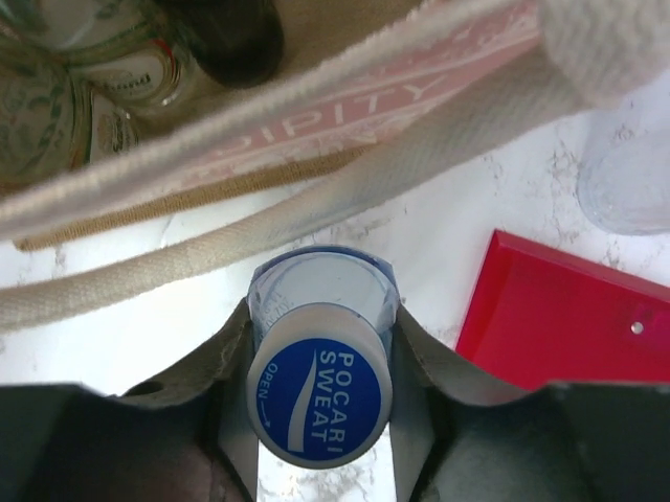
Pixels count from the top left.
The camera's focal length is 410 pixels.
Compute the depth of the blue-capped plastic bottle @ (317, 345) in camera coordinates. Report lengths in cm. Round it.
8 centimetres.
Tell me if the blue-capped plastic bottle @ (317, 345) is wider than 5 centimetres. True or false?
False.
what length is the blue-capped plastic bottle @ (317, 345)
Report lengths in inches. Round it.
2 inches.
